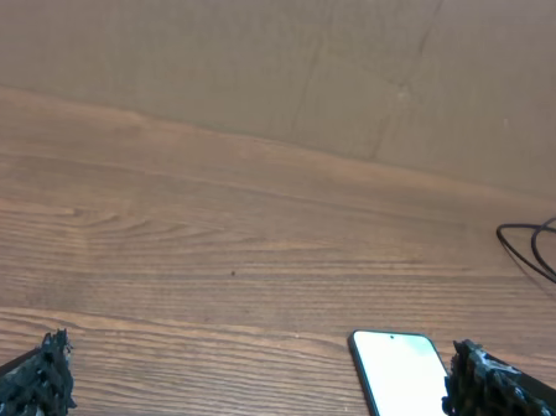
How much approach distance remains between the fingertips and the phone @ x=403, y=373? 0.158 m.
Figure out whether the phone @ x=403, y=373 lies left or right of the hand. Right.
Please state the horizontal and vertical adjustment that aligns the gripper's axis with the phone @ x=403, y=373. 0.107 m to the right, 0.169 m down.
